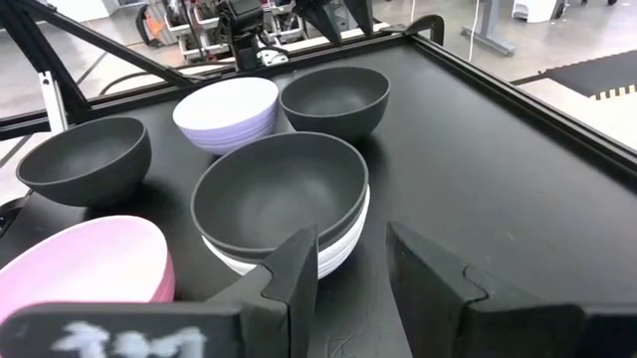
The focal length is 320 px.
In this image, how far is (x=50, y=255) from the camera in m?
0.285

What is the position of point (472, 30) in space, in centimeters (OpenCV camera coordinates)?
(134.3, -133.4, 280.9)

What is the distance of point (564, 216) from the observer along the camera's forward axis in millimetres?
308

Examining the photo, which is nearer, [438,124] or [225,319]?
[225,319]

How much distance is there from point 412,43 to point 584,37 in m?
2.822

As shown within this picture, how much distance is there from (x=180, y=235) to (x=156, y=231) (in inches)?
3.54

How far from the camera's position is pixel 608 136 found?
0.365 meters

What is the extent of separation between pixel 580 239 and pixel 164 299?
362 millimetres

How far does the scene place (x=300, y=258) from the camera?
0.252 ft

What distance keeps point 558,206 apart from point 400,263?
31.5 cm

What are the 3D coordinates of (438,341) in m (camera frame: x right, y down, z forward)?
(0.025, 0.034, 0.068)

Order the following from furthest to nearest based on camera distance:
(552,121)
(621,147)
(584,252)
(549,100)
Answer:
(549,100), (552,121), (621,147), (584,252)

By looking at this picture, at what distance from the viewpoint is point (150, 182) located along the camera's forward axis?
1.475 feet

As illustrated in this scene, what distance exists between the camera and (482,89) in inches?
20.05

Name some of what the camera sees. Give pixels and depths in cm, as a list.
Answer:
- lavender bowl (227, 112): 50.4 cm
- white bowl (348, 242): 24.7 cm

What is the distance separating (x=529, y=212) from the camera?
31.8 centimetres

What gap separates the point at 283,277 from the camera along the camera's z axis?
67 mm

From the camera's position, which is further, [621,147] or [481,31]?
[481,31]
